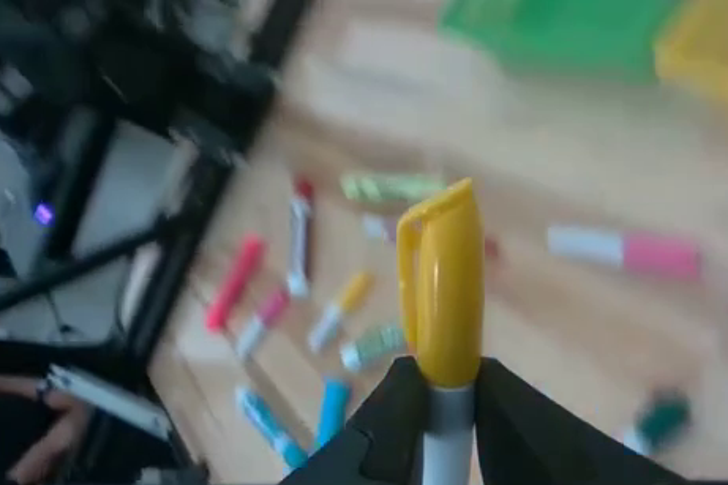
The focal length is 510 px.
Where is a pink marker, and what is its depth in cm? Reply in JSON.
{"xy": [236, 278], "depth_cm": 55.8}
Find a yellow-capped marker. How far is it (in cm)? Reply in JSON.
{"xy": [352, 294], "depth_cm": 43.5}
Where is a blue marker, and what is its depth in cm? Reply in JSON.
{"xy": [250, 403], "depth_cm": 48.5}
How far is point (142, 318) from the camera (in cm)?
67.8
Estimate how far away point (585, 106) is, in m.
0.337
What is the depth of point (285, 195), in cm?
54.8
